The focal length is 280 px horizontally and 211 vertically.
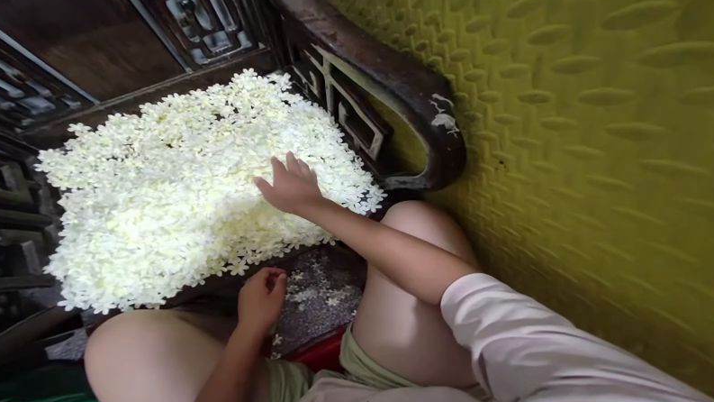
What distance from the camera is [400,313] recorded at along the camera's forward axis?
1.187 ft

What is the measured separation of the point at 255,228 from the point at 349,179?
198 millimetres

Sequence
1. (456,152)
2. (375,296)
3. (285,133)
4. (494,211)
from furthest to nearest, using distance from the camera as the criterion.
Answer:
(285,133) > (375,296) > (494,211) > (456,152)

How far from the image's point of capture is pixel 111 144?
491 mm

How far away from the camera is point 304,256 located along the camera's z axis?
0.807m

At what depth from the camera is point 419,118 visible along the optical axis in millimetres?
279

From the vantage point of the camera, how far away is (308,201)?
0.360m

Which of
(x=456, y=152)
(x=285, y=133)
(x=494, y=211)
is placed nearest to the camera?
(x=456, y=152)

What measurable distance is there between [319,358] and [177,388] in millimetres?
212

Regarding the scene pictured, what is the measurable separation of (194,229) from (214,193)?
0.229 feet

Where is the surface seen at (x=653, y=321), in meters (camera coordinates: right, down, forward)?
(0.203, 0.111, 0.231)

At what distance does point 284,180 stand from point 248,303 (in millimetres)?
234

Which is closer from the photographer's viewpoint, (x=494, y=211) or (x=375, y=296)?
(x=494, y=211)

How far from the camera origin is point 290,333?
0.736 m

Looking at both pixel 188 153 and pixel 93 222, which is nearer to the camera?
pixel 93 222

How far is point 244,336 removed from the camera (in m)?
0.339

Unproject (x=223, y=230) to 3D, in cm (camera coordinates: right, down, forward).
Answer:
(-20.0, 5.8, 39.8)

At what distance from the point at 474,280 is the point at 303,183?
24.7 centimetres

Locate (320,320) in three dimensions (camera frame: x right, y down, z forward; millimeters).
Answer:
(-101, 428, 761)

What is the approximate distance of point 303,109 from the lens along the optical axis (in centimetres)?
50.6

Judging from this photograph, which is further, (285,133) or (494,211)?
(285,133)

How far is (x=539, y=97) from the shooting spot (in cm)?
21.2

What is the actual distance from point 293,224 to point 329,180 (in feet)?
0.415
